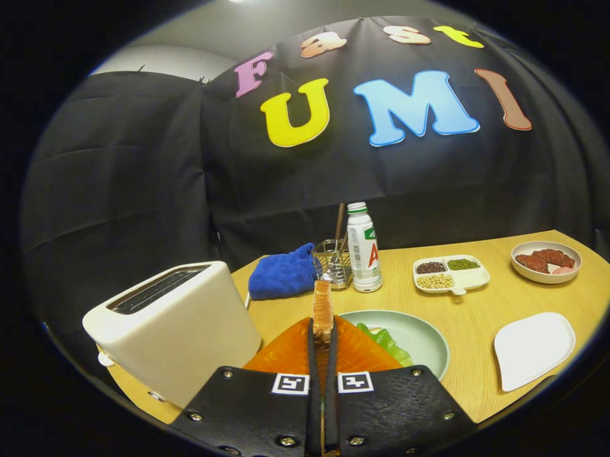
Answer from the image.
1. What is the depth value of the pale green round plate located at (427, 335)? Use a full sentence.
The estimated depth of the pale green round plate located at (427, 335) from the camera is 20.6 cm.
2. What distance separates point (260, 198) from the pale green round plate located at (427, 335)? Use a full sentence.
Measured in 3D, the distance from point (260, 198) to the pale green round plate located at (427, 335) is 76.2 cm.
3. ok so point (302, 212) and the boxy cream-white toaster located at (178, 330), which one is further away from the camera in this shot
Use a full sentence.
As for point (302, 212) and the boxy cream-white toaster located at (178, 330), the farther away is point (302, 212).
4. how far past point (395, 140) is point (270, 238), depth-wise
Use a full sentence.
How much farther point (270, 238) is than point (395, 140) from the camera: 33.4 cm.
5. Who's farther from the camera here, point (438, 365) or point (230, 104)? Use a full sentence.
In this photo, of point (438, 365) and point (230, 104), the more distant one is point (230, 104).
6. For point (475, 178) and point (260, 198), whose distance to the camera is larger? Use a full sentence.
Of point (475, 178) and point (260, 198), the more remote from the camera is point (260, 198).
